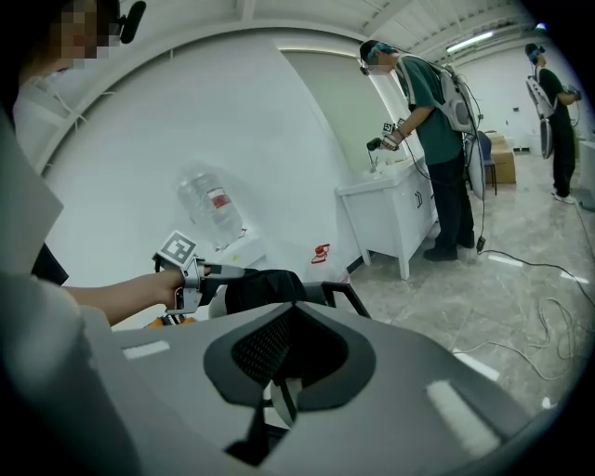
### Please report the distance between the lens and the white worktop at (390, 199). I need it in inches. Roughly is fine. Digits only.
31

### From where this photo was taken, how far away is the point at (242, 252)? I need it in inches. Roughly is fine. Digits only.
27

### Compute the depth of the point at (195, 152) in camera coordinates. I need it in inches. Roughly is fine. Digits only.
30

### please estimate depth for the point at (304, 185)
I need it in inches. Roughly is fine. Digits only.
42

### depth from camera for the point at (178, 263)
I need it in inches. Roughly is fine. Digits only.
8

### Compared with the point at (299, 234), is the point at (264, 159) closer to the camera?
yes

